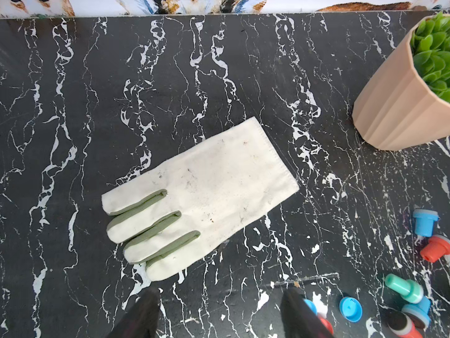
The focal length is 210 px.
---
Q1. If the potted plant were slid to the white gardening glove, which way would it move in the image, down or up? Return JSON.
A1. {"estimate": "down"}

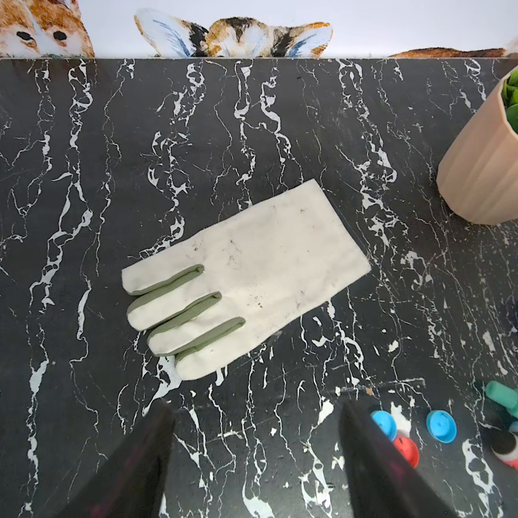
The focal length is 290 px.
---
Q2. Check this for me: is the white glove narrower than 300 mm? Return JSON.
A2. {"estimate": true}

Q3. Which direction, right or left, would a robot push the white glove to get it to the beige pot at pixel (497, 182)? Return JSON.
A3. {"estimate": "right"}

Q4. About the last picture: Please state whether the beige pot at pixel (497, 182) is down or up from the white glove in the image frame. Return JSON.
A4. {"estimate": "up"}

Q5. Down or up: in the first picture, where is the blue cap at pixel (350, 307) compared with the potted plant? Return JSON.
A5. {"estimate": "down"}

